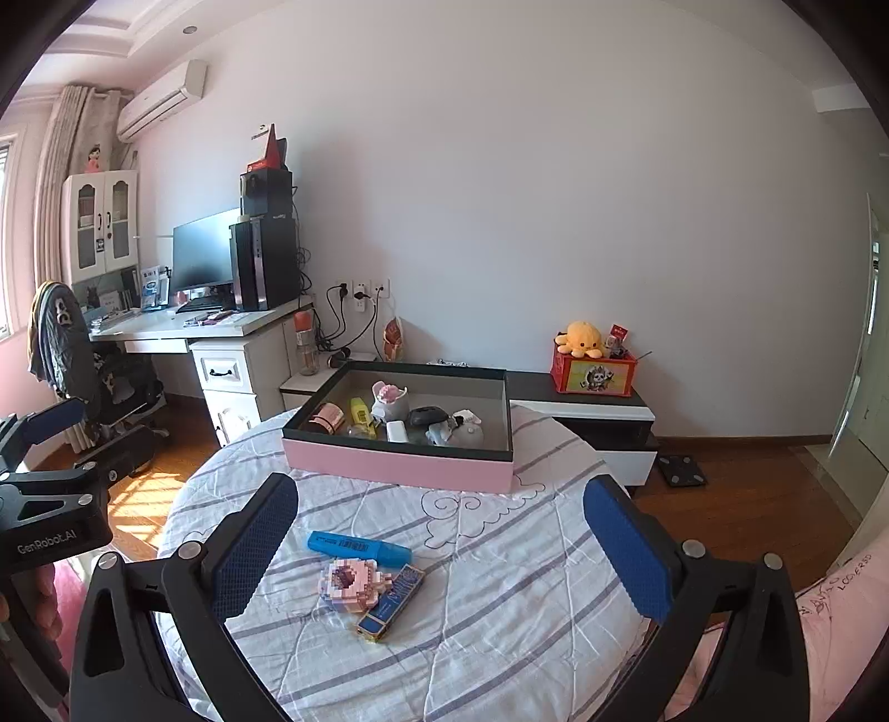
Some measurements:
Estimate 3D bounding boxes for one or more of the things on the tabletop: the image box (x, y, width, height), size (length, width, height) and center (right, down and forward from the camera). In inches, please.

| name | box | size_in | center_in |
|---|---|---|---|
| pink block toy | [318, 559, 74, 54] | [2.4, 1.9, 0.9] | [-2.9, 7.4, 9.2] |

